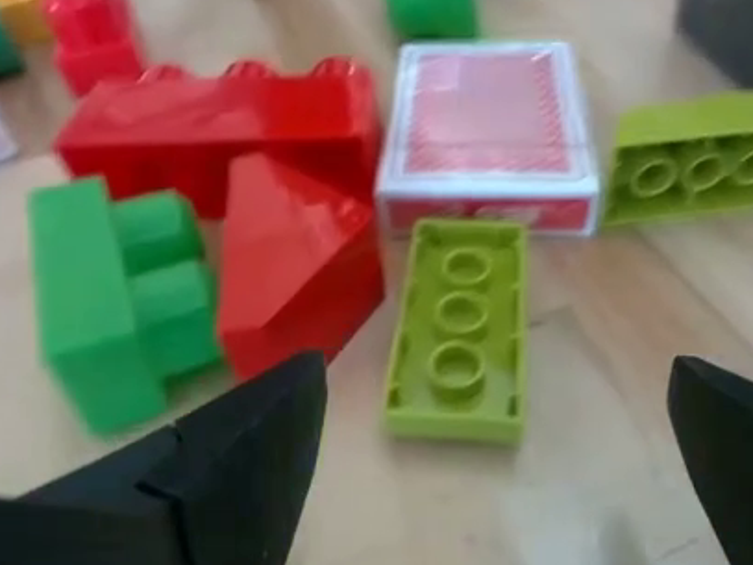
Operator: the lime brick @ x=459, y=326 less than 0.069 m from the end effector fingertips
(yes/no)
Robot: yes
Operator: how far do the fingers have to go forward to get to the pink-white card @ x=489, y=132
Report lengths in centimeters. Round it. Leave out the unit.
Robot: 10
